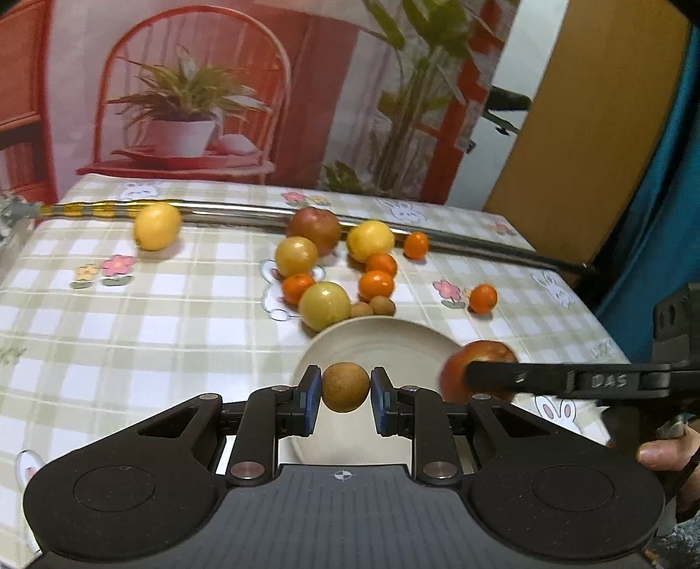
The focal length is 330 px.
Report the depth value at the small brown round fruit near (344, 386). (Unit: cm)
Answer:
12.7 centimeters
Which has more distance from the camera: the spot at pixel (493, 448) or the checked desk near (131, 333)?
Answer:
the checked desk near (131, 333)
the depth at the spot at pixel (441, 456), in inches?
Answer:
2.5 inches
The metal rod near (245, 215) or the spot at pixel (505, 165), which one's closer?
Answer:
the metal rod near (245, 215)
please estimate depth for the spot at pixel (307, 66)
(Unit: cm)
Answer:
52.5 centimeters
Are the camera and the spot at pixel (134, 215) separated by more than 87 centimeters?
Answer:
no
